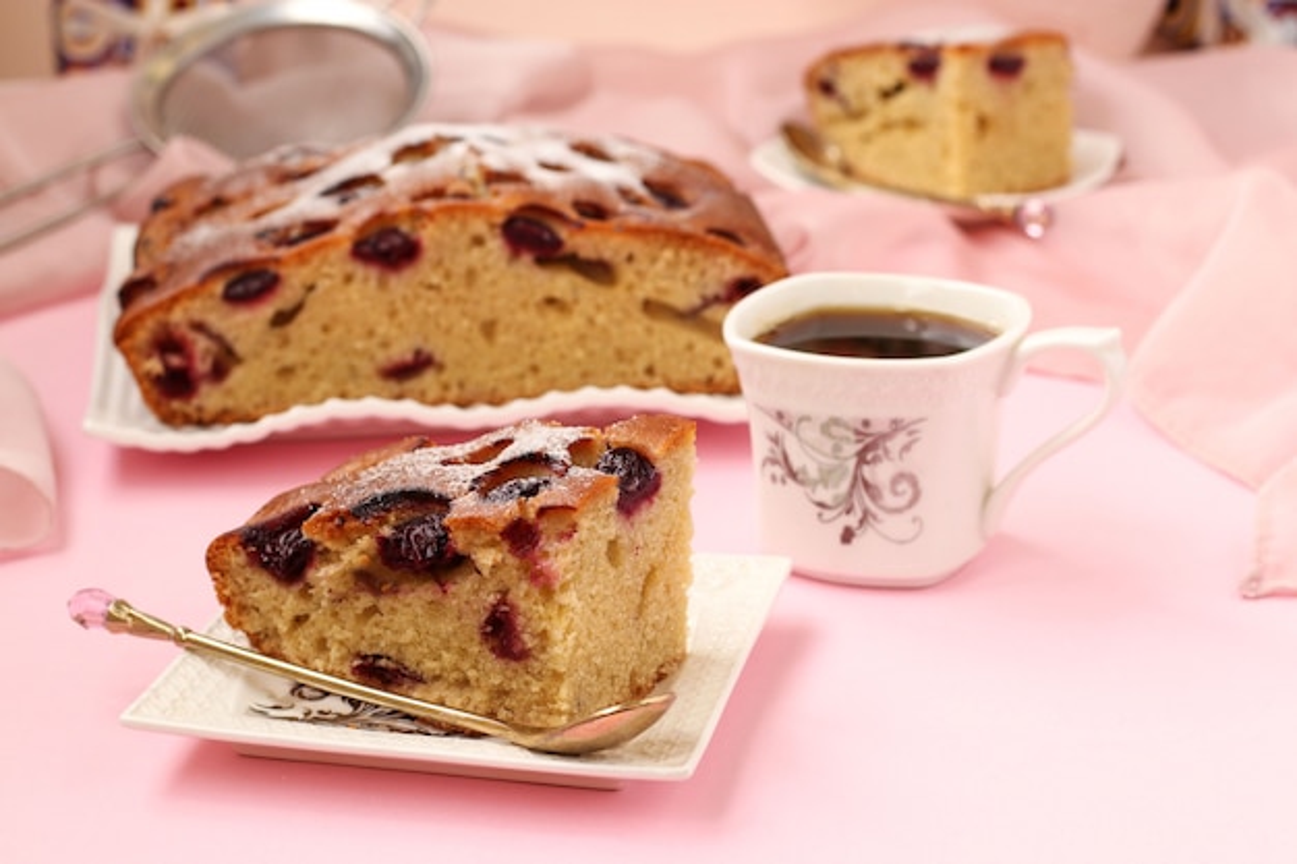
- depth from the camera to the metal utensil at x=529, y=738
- About 23.9 inches.
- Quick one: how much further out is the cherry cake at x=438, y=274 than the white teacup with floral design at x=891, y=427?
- About 5.2 inches.
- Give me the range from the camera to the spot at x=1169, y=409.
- About 31.6 inches.
